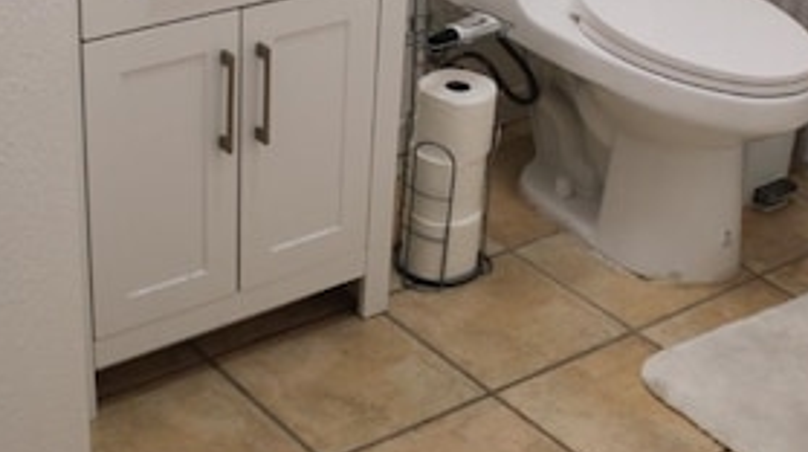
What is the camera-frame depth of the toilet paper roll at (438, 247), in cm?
265.8
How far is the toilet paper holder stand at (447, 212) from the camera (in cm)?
264.6
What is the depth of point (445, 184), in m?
2.61
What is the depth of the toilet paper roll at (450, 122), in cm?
257.6
